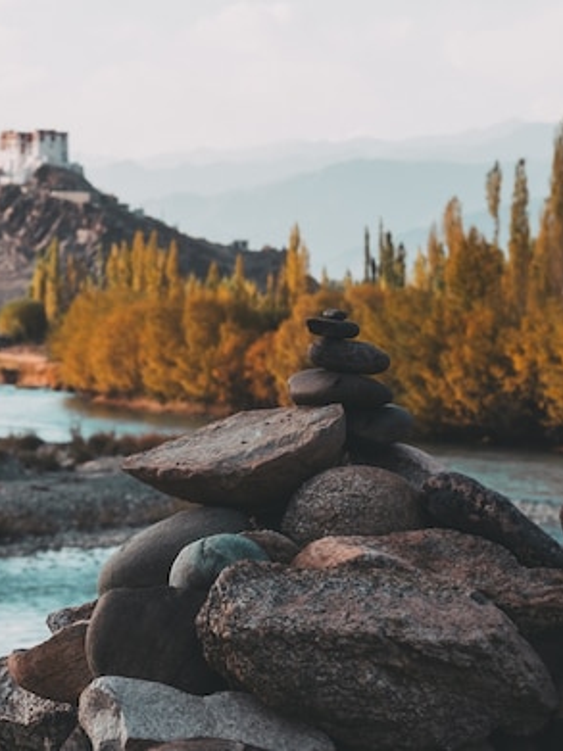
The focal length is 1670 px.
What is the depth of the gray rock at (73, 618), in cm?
1056.2
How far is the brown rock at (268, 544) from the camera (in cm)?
968.4
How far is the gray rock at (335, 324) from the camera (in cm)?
1078.1
